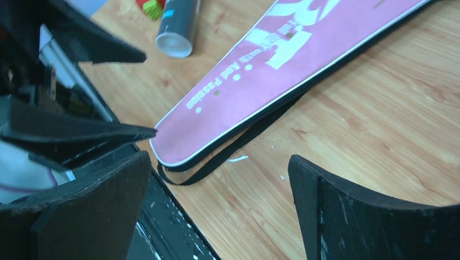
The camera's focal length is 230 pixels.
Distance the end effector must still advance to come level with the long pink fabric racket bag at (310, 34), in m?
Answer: 0.253
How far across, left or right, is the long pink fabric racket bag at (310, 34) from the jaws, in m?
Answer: right 0.131
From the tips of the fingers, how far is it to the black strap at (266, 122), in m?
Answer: 0.220
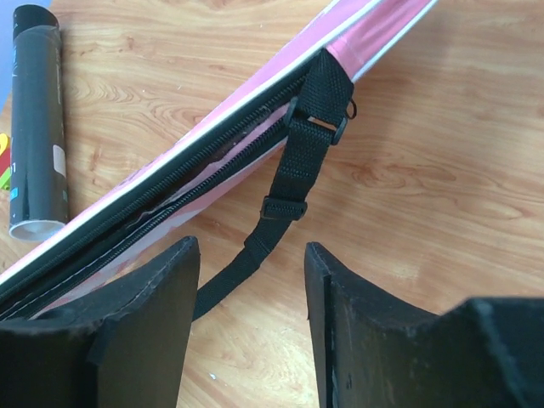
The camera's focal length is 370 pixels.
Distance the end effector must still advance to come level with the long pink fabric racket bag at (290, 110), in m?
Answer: 0.052
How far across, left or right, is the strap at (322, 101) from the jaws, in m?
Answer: right 0.030
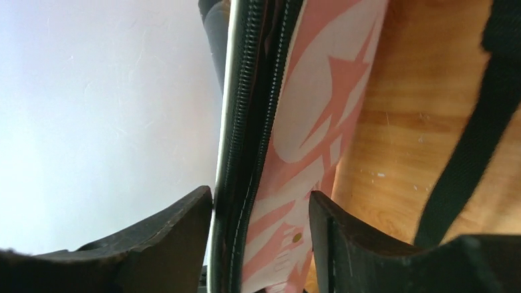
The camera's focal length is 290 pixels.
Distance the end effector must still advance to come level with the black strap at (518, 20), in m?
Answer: 0.087
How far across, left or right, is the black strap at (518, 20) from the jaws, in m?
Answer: right 0.150
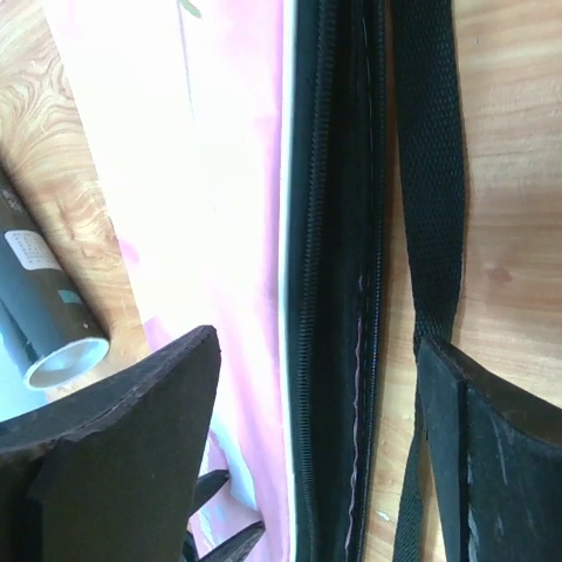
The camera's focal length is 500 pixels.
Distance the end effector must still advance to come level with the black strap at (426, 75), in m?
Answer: 0.059
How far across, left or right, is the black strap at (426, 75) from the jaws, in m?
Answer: right 0.032
